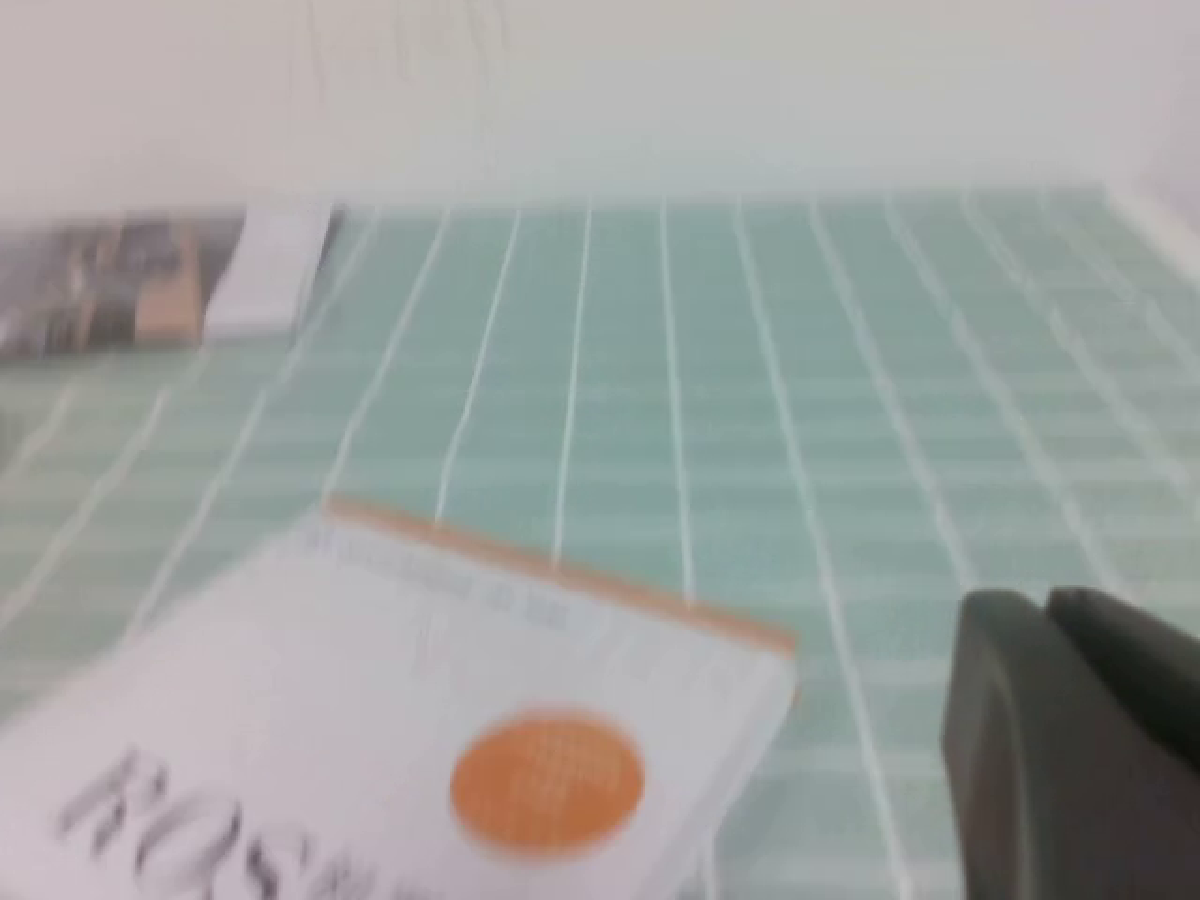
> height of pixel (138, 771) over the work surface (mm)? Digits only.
18
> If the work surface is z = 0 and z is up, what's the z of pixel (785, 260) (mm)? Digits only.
0
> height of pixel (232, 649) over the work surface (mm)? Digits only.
17
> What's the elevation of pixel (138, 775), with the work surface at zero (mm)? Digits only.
18
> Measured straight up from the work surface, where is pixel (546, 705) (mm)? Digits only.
17
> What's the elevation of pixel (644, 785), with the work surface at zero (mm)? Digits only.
16
